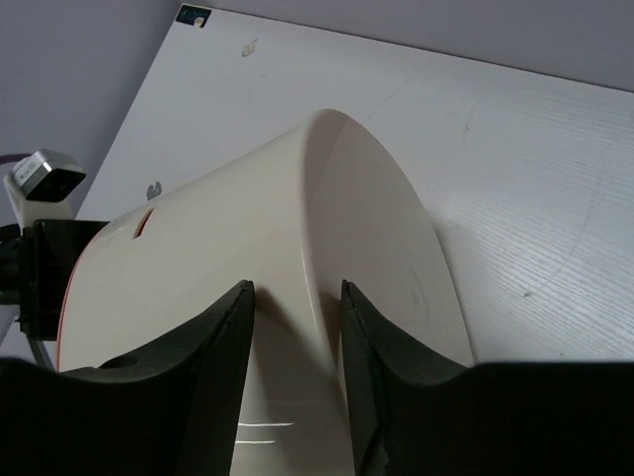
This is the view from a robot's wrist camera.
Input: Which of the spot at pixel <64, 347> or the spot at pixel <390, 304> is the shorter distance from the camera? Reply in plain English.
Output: Depth-wise, of the spot at pixel <64, 347> and the spot at pixel <390, 304>, the nearer is the spot at pixel <390, 304>.
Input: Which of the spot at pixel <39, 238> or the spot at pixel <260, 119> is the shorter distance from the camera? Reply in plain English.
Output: Depth-wise, of the spot at pixel <39, 238> and the spot at pixel <260, 119>, the nearer is the spot at pixel <39, 238>.
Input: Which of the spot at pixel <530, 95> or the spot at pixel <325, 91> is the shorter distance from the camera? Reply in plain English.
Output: Depth-wise, of the spot at pixel <530, 95> and the spot at pixel <325, 91>, the nearer is the spot at pixel <530, 95>.
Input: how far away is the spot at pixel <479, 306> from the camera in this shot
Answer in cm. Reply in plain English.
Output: The spot at pixel <479, 306> lies at roughly 34 cm from the camera.
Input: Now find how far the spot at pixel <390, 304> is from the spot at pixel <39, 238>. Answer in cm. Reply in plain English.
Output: The actual distance between the spot at pixel <39, 238> and the spot at pixel <390, 304> is close to 29 cm.
